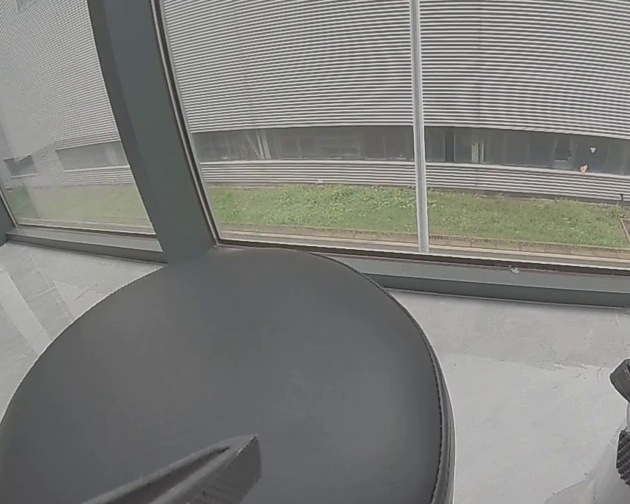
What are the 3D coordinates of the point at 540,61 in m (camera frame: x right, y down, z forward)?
(0.405, -0.372, 0.586)

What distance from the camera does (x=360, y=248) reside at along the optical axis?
1.021 metres

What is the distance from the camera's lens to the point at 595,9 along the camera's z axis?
19.13 inches

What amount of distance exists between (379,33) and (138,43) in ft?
1.957

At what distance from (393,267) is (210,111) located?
623 mm

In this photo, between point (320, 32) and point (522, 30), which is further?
point (320, 32)

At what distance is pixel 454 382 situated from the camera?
2.289 ft

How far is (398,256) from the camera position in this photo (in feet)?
3.230

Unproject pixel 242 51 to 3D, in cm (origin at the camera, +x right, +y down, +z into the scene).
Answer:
(-19.1, -46.4, 86.0)

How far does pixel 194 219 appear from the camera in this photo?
114.2 cm

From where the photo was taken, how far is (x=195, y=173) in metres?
1.112

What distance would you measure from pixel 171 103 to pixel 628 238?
3.995ft

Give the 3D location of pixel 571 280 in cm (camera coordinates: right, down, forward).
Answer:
(60.3, 7.0, 76.7)

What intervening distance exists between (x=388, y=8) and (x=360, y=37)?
3.37 inches

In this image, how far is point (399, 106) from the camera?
0.770 m

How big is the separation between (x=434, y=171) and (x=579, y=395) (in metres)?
0.570

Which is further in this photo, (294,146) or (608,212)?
(294,146)

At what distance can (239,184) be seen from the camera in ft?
3.531

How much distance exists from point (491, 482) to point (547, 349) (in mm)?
324

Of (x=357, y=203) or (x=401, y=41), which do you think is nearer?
(x=401, y=41)

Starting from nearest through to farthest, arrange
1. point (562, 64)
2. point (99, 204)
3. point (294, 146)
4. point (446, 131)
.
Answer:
point (562, 64) → point (446, 131) → point (294, 146) → point (99, 204)

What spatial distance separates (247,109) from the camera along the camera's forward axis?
0.937 metres

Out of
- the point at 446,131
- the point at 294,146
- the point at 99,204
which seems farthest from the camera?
the point at 99,204
